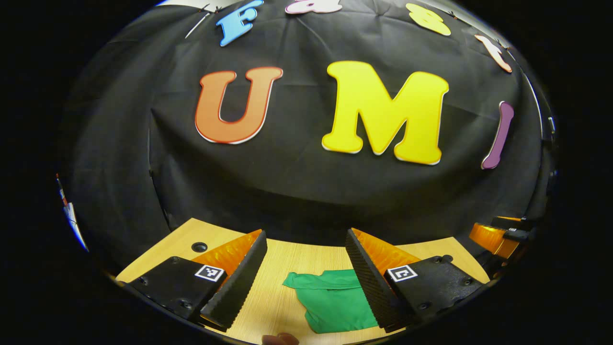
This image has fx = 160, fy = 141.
Q: does the point at x=228, y=256 sit further than 7 inches away from the lens
Format: JSON
A: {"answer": false}
Q: Taking 1 inch as the threshold, is the point at x=208, y=262 beyond it from the camera? Format: JSON
A: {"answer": true}
Q: Straight-line distance, the point at x=228, y=256 to the point at x=223, y=263, in inches? Format: JSON
A: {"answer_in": 0.4}
Q: Tell me how far into the scene the point at x=223, y=263 sits, measured from the camera. Use inches. Format: JSON
A: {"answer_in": 2.8}
